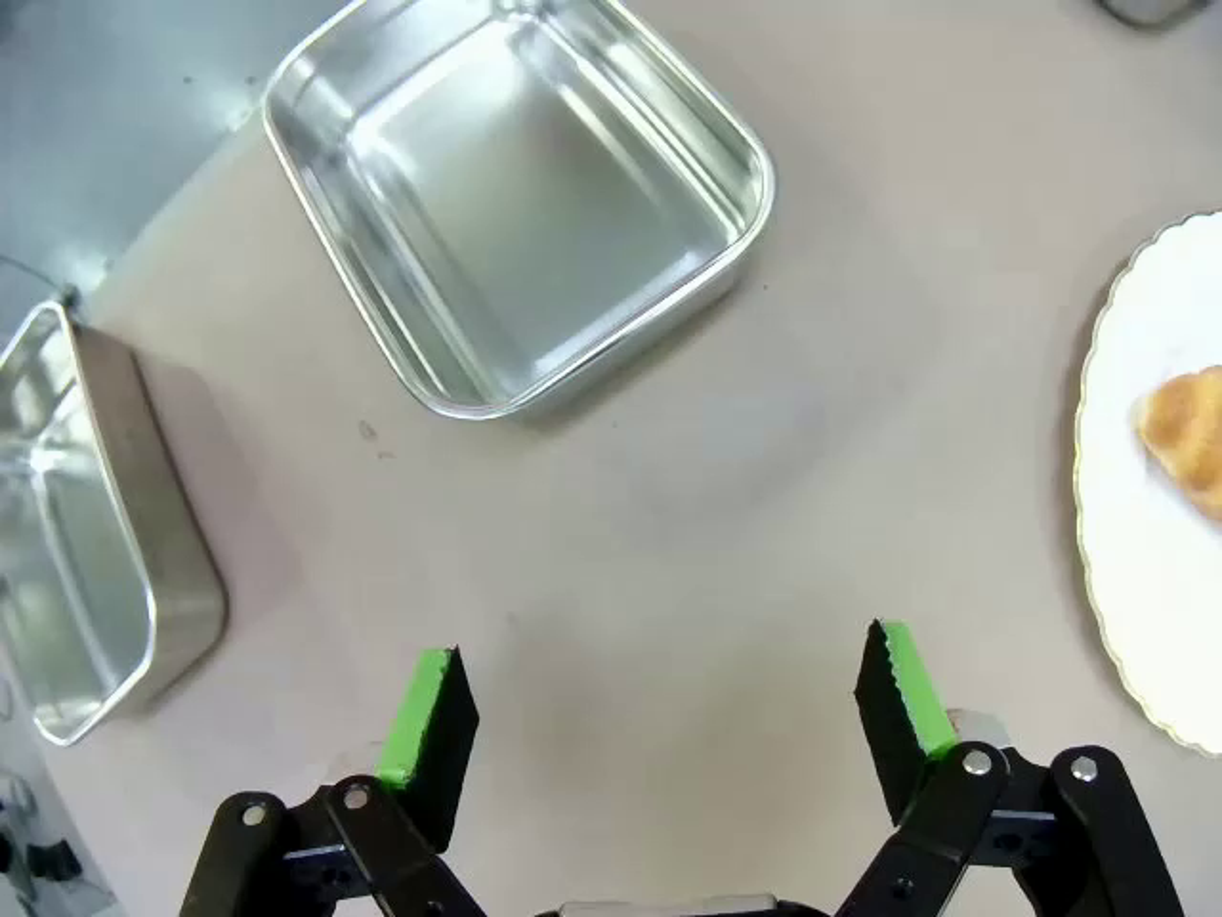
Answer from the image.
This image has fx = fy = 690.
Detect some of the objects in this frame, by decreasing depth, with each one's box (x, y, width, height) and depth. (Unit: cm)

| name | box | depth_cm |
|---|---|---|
| rectangular metal container | [0, 302, 223, 443] | 28.3 |
| rectangular metal container | [263, 0, 512, 418] | 25.4 |
| white plate | [1075, 214, 147, 541] | 19.5 |
| golden brown pastry | [1138, 367, 84, 155] | 17.8 |

